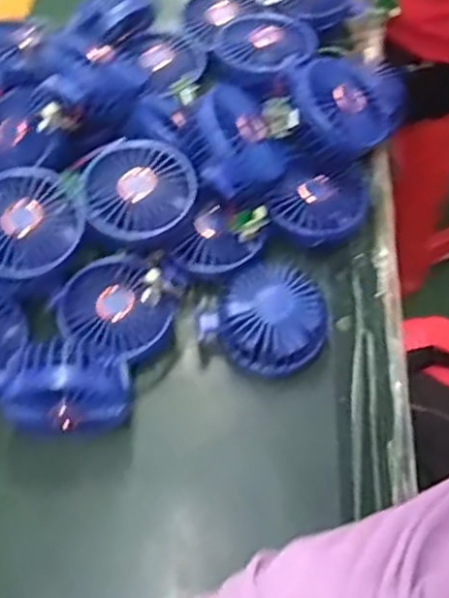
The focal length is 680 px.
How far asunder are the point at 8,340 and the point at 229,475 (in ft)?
0.658

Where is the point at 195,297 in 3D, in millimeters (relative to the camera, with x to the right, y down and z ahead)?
(-25, -2, 575)

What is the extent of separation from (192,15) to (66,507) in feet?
1.590

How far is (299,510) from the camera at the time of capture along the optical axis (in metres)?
0.532

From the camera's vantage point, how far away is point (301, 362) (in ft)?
1.726

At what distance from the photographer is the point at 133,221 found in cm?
51.8

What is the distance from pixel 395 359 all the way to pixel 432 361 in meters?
0.277

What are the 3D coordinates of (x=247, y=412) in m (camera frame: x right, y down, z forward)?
(0.019, 0.092, 0.553)

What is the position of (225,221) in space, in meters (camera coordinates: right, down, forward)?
(0.001, -0.064, 0.556)

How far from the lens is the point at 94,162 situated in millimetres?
537

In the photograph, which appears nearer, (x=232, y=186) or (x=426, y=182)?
(x=232, y=186)

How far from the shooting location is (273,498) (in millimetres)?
536

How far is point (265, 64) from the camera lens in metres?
0.588

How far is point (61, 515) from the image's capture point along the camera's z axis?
500 millimetres

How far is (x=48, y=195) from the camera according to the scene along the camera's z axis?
527 mm

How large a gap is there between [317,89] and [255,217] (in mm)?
117

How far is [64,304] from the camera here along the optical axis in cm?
52.5

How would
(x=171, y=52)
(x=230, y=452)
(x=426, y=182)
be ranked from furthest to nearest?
(x=426, y=182), (x=171, y=52), (x=230, y=452)

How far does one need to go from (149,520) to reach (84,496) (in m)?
0.052

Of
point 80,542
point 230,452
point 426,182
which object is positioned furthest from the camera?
point 426,182

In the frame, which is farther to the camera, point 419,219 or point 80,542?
point 419,219

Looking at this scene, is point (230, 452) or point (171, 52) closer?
point (230, 452)

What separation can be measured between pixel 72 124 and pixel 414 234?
0.868 metres
